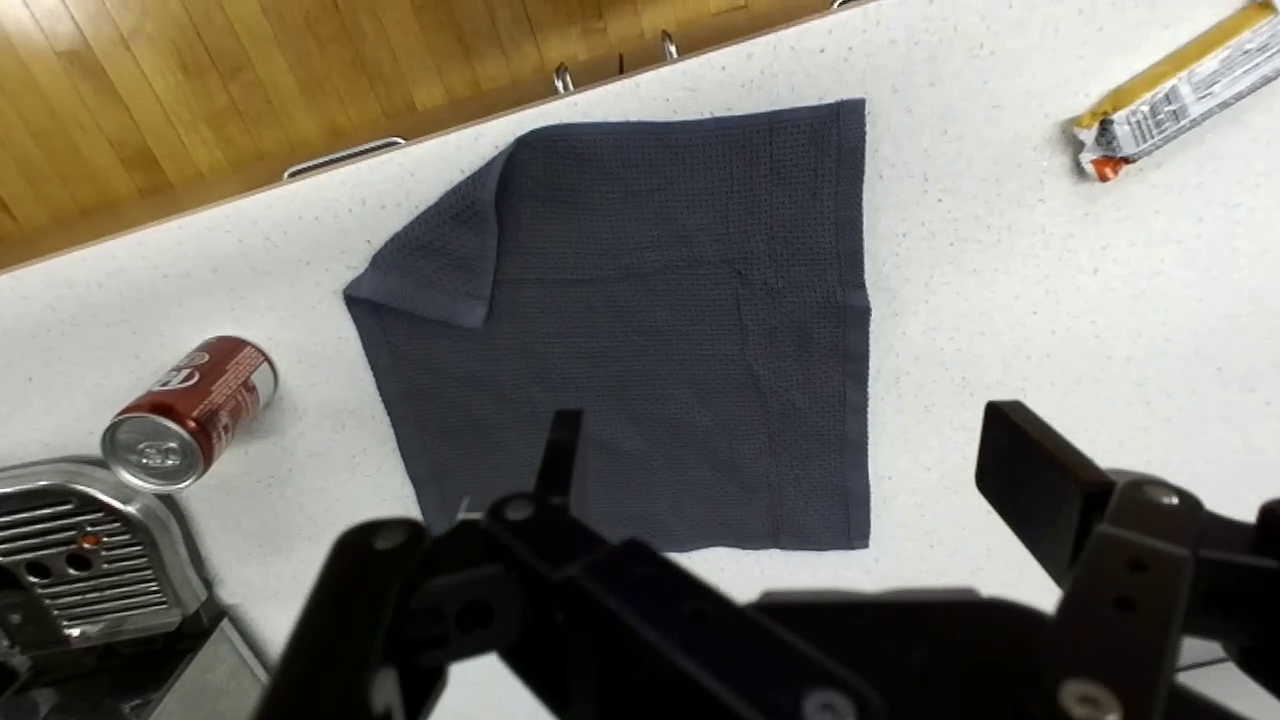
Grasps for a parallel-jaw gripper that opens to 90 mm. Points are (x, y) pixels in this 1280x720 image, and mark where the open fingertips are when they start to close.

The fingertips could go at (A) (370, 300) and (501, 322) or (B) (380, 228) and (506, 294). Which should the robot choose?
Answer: B

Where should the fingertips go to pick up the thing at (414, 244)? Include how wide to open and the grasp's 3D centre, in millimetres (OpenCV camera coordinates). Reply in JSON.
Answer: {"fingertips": [[372, 231], [509, 254]], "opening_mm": 86, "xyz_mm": [-131, -69, 466]}

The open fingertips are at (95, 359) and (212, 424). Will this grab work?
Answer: No

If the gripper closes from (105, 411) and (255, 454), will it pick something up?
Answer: Yes

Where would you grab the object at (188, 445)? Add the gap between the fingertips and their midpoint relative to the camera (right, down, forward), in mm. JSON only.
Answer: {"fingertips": [[124, 384], [235, 464]], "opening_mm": 76, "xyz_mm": [-281, 45, 441]}

